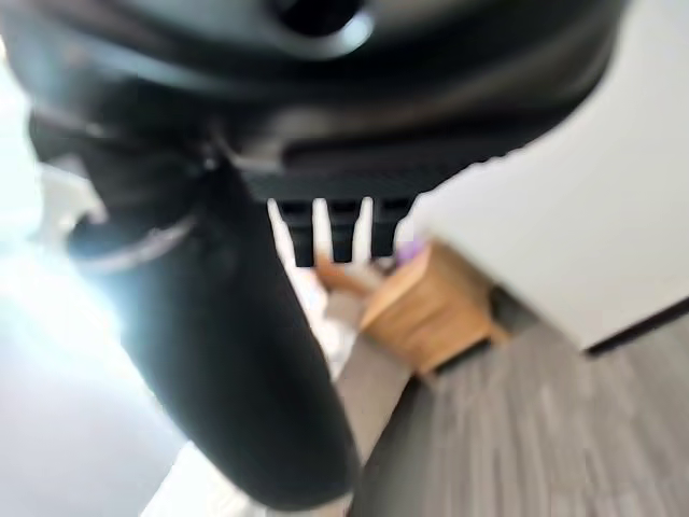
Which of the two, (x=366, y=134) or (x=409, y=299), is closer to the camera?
(x=366, y=134)

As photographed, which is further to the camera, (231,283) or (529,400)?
(529,400)

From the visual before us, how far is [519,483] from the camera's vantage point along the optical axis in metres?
0.82

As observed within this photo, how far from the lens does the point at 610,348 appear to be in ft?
2.73

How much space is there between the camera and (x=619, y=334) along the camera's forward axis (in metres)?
0.84

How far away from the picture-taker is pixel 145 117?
0.157 ft

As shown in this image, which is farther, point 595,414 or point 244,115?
point 595,414

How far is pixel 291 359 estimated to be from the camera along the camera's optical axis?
6.3 cm

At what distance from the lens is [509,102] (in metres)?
0.05

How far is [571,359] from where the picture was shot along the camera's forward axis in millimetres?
912

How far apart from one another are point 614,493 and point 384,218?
0.88 meters

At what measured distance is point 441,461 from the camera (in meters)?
1.05

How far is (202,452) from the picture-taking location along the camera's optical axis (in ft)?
0.21

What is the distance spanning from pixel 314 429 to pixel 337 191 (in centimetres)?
5.3

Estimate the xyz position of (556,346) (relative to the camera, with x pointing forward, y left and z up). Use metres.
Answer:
(0.980, -0.640, -0.232)

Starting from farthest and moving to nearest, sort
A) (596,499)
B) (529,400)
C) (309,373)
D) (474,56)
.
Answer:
(529,400), (596,499), (309,373), (474,56)

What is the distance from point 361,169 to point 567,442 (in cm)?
101.3

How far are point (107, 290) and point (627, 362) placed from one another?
3.455 feet

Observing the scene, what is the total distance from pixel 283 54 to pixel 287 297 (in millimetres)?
39

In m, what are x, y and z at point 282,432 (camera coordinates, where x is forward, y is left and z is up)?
(0.066, 0.012, -0.033)

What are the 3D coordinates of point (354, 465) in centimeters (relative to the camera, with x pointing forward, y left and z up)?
(8.4, -0.3, -5.1)

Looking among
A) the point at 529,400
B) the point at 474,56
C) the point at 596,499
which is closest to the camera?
the point at 474,56

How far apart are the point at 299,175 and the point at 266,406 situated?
0.149ft
